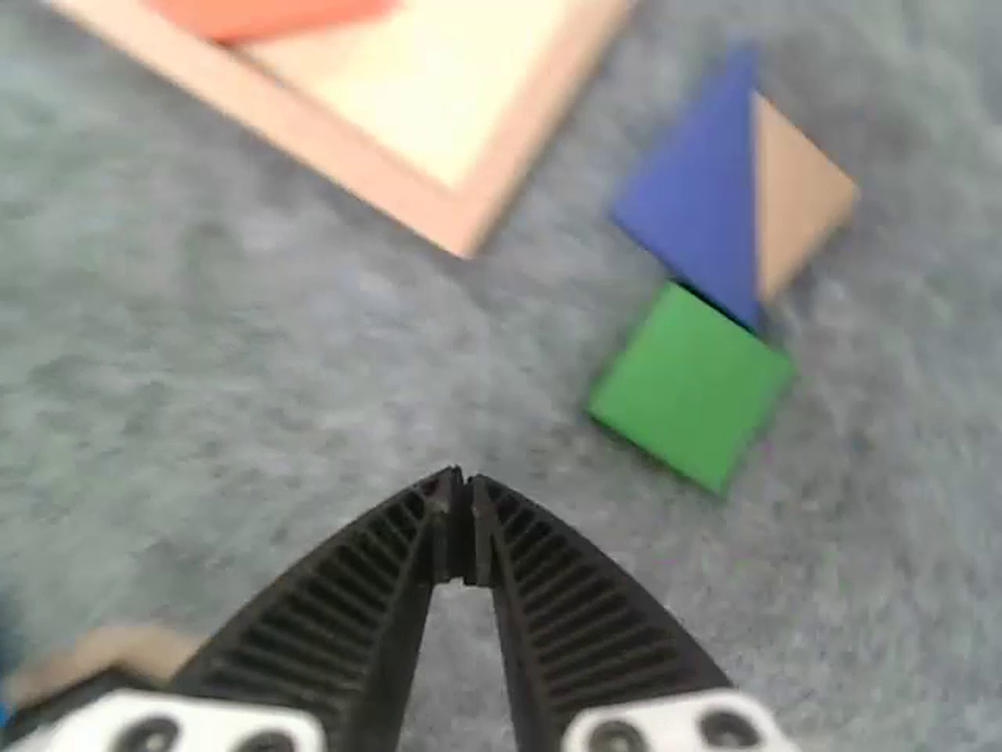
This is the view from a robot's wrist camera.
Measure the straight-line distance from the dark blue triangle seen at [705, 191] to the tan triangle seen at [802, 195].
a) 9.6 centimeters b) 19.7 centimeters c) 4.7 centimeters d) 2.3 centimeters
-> d
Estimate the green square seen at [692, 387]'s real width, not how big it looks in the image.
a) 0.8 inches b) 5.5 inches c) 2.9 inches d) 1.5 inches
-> d
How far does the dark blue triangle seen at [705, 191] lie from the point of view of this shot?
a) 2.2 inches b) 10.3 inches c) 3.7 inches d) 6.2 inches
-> d
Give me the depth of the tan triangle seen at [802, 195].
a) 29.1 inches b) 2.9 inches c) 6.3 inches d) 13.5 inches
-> c
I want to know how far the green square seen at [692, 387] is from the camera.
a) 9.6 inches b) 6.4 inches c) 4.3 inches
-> b
